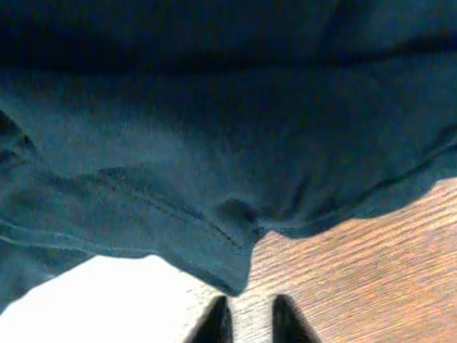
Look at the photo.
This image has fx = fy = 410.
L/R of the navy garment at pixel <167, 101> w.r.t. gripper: left
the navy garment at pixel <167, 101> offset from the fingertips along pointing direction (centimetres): 2.6
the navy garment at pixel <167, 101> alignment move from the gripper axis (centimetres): 2.1 left, 4.4 up
